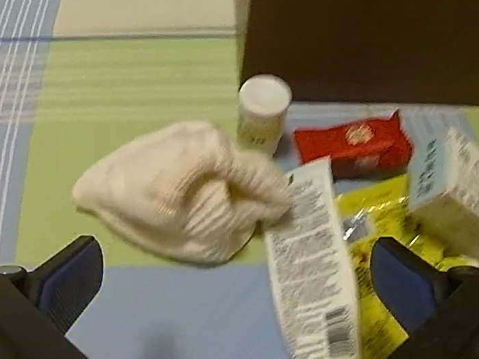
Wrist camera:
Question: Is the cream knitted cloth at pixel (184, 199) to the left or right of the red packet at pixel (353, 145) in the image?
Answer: Left.

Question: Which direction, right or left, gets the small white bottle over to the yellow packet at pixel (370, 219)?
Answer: Right.

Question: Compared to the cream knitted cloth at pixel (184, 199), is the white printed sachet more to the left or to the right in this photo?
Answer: Right.

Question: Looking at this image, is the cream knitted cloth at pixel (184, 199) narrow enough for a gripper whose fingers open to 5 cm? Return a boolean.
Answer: False

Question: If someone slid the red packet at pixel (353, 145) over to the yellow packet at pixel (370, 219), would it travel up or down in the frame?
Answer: Down.

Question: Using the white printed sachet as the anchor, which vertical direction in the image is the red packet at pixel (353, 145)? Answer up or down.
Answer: Up.

